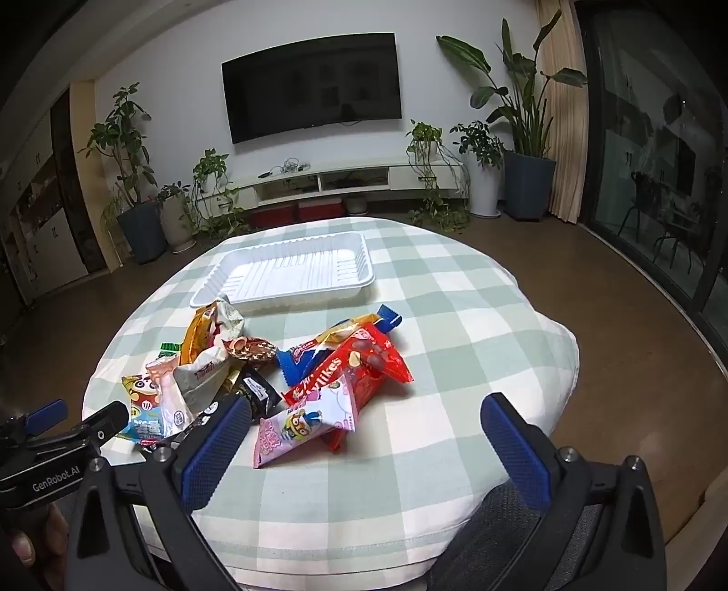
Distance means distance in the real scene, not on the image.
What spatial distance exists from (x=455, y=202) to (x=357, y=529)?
7.170 ft

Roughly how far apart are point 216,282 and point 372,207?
6.177ft

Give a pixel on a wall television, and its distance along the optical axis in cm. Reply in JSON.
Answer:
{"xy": [314, 84], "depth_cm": 154.1}

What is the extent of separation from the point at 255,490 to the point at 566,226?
2626 mm

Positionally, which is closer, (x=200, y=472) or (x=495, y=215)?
(x=200, y=472)

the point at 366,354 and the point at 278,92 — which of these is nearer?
the point at 366,354

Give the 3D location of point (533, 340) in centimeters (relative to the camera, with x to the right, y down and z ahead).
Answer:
(19.9, 3.0, 28.7)

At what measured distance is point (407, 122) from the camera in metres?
1.79

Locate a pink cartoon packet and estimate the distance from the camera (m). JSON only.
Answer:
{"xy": [302, 425], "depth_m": 0.187}

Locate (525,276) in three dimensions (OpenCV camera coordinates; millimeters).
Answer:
(856, -209, 1306)

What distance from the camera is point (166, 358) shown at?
25.6 centimetres

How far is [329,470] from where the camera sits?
20.0cm

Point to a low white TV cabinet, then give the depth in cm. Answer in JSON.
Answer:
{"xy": [336, 180], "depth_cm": 196.1}

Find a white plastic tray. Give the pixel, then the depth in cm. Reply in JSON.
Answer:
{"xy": [291, 272], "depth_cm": 46.6}

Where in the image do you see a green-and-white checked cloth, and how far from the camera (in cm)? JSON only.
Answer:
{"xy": [455, 318], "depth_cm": 33.3}

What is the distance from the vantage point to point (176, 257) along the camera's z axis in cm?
188.8

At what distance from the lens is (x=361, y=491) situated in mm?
182

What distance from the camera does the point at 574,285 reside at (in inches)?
47.92

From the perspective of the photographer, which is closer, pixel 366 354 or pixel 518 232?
pixel 366 354

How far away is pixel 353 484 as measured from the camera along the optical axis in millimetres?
188

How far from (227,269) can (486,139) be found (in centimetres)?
201.7

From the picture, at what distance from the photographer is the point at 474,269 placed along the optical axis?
17.01 inches
